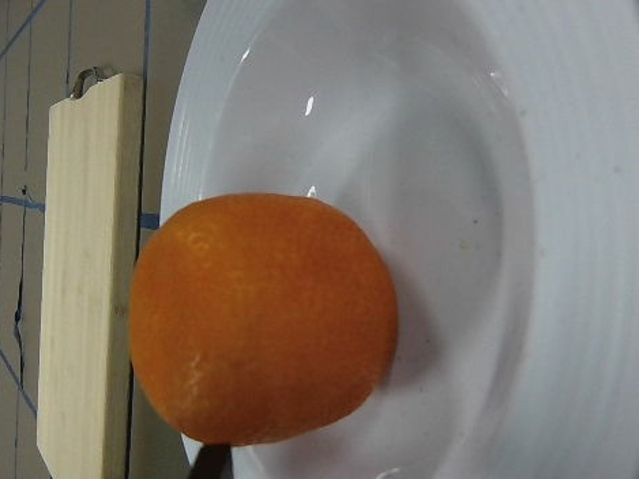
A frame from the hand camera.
<question>Range to the point at (x=109, y=452), in centimetres? Number only.</question>
<answer>42.6</answer>
<question>depth of the point at (x=563, y=22)
I need it in centimetres. Number only.</question>
<answer>10.7</answer>
<question>Between the point at (x=567, y=33) and the point at (x=82, y=260), which is at greater depth?</question>
<answer>point at (x=82, y=260)</answer>
<question>What's the depth to the point at (x=626, y=42), in centimetres? Number only.</question>
<answer>9.6</answer>
